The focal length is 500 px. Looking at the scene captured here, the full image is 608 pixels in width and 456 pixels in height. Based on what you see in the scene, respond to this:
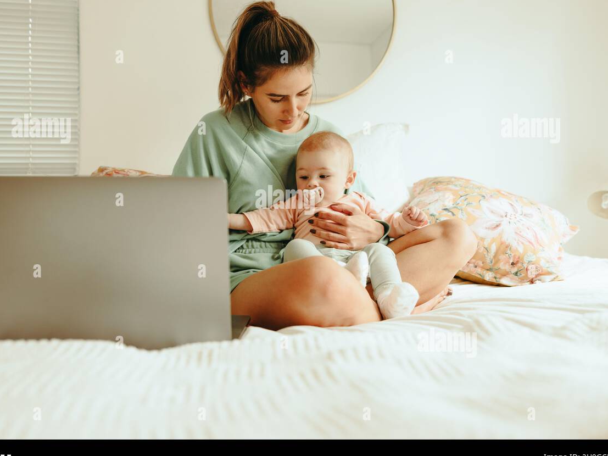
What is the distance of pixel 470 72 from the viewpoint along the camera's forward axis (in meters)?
2.31

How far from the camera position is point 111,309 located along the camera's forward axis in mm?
718

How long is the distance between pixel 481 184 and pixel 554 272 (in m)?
0.39

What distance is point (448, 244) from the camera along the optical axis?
117cm

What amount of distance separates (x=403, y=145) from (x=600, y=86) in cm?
107

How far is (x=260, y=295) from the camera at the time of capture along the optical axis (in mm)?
964

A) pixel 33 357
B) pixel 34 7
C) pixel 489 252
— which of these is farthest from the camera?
pixel 34 7

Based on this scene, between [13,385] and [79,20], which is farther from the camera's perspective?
[79,20]

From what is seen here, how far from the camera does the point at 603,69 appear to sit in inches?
96.7

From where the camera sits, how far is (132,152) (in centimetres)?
200

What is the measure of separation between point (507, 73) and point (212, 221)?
209 centimetres

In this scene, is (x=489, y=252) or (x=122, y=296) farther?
(x=489, y=252)

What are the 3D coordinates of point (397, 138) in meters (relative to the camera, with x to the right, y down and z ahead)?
(0.37, -0.36, 2.01)

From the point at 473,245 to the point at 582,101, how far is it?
167 centimetres

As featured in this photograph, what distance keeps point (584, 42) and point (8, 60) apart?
2579 mm

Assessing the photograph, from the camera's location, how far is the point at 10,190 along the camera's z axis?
69 cm

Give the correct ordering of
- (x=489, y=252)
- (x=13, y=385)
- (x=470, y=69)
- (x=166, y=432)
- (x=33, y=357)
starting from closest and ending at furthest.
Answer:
(x=166, y=432), (x=13, y=385), (x=33, y=357), (x=489, y=252), (x=470, y=69)

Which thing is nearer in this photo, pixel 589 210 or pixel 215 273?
pixel 215 273

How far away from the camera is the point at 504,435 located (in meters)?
0.44

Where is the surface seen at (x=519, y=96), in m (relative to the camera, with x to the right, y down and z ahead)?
(1.01, -0.61, 2.36)

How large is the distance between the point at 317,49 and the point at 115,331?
5.44 feet

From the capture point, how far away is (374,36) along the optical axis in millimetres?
2169

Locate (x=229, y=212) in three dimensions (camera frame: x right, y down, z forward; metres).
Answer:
(-0.20, -0.04, 1.32)
